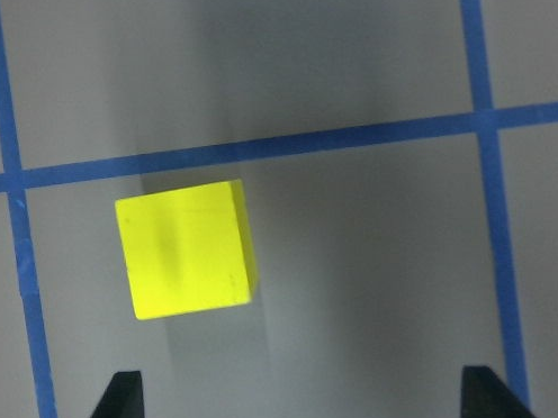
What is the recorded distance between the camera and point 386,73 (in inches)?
10.08

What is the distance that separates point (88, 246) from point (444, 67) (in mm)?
199

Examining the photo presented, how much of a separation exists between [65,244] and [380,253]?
0.525ft

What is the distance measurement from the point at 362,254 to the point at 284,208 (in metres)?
0.045

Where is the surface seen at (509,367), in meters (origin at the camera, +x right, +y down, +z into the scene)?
(0.112, 0.078, 0.262)

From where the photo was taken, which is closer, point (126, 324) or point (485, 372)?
point (485, 372)

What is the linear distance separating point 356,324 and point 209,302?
0.276 ft

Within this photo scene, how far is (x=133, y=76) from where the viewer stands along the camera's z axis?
0.260m

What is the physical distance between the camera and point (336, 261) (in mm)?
262

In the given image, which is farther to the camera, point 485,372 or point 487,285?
point 487,285

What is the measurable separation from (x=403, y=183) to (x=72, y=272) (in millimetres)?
173

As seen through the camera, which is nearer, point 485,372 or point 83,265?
point 485,372

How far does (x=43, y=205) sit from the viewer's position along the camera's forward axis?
0.264 meters

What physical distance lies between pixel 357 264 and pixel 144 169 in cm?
11.7

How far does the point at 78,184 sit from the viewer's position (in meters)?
0.263

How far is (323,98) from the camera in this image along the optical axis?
0.258m

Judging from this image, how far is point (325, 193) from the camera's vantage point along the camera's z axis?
0.260 m

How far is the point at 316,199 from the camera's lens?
0.260 m

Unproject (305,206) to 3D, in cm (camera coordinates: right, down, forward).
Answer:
(1.3, -0.1, 26.1)

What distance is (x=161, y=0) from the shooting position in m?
0.257

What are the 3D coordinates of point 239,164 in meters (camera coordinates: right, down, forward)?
(-0.020, -0.022, 0.260)
